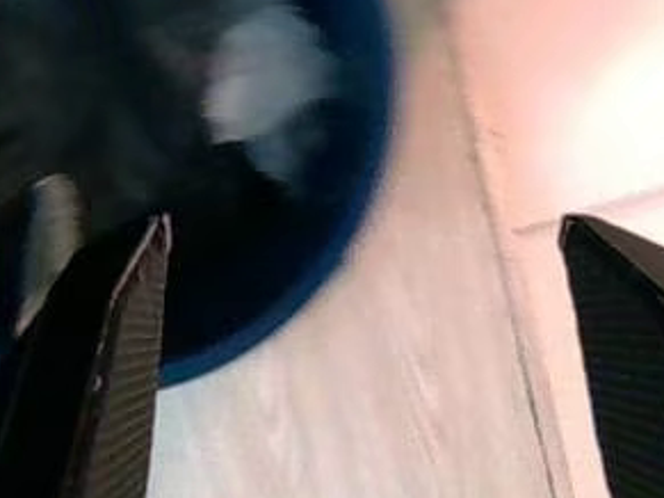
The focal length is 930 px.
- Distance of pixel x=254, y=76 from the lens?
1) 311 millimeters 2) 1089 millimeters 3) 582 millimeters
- 3
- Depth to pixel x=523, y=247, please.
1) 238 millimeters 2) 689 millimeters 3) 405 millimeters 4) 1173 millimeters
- 2
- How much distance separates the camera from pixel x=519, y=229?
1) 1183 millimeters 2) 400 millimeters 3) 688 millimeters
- 3
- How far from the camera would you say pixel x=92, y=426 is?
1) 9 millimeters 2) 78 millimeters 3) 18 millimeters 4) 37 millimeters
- 2
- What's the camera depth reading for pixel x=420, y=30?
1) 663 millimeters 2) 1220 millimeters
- 1
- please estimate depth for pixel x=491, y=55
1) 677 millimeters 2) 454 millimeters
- 1
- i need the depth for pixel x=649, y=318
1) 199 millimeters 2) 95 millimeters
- 2
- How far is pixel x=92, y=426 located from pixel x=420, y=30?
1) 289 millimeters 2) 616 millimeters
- 2
